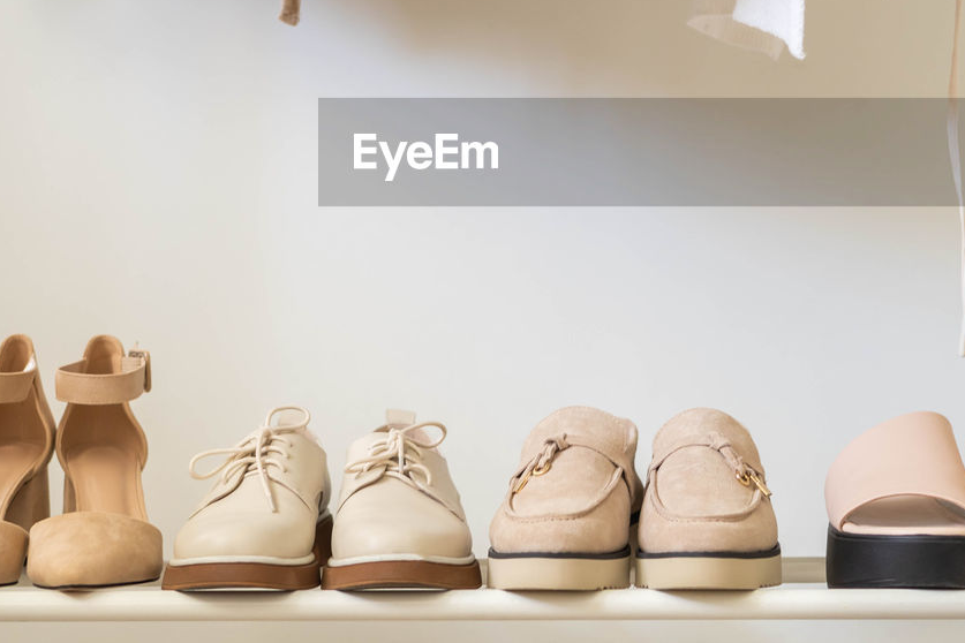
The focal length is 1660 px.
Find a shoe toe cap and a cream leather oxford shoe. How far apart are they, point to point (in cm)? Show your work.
Shoe toe cap: at (92, 550), depth ≈ 104.9 cm
Cream leather oxford shoe: at (258, 513), depth ≈ 106.5 cm
Difference across the image ≈ 10.4 cm
Depth difference = 106.5 − 104.9 = 1.6 cm
Distance = √(difference across the image² + depth difference²) = √(10.4² + 1.6²) = 10.5 cm
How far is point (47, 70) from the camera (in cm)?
149.9
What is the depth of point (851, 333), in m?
1.502
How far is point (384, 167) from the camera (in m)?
1.505
